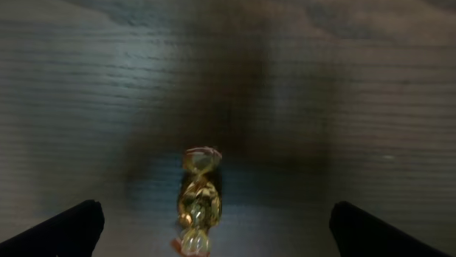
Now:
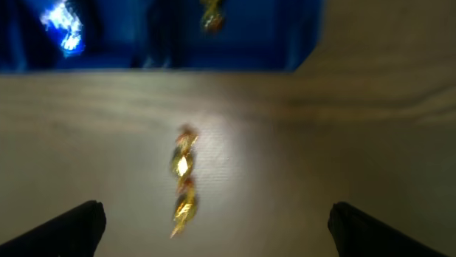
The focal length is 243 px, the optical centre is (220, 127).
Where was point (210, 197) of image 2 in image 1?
out of view
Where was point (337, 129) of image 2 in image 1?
out of view
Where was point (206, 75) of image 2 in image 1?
out of view
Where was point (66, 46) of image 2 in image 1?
out of view
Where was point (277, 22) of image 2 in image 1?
out of view
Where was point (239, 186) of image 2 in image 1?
out of view
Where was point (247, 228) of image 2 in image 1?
out of view
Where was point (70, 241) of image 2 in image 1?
on the gripper
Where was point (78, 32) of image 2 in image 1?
out of view
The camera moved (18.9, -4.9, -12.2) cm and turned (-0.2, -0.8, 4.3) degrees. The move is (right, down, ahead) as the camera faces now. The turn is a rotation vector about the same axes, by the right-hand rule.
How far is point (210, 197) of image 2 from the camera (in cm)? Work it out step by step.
In image 1: out of view, so can't triangulate
Estimated depth ≈ 24.7 cm
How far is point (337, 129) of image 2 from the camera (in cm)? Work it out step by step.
In image 1: out of view, so can't triangulate
Estimated depth ≈ 23.4 cm
